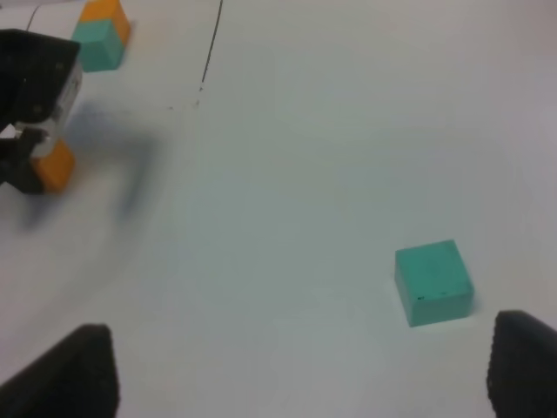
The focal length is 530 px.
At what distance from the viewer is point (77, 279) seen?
429 mm

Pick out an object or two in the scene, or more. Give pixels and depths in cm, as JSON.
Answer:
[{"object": "framed orange-and-teal template", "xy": [100, 36], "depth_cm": 58.5}, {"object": "teal-green cube", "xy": [432, 282], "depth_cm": 34.9}, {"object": "orange cube", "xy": [55, 166], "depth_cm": 48.7}]

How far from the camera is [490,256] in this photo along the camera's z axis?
39.2 centimetres

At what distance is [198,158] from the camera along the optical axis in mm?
496

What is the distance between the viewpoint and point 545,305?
1.193ft

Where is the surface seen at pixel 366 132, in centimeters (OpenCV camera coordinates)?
(7.9, -7.1, 48.7)

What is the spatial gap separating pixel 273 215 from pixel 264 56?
8.75 inches

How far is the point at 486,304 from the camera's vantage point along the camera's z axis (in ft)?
1.212

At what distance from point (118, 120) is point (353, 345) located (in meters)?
0.337

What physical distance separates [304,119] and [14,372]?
0.321 metres

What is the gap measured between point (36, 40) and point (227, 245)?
0.209 m

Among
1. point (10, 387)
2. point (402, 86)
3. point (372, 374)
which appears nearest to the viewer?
point (10, 387)

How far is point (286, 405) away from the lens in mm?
344

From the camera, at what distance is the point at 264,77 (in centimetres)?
55.8

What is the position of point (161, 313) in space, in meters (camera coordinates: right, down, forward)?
(-0.089, 0.077, 0.399)

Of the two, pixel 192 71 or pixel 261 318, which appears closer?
pixel 261 318

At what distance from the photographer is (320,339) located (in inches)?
14.54
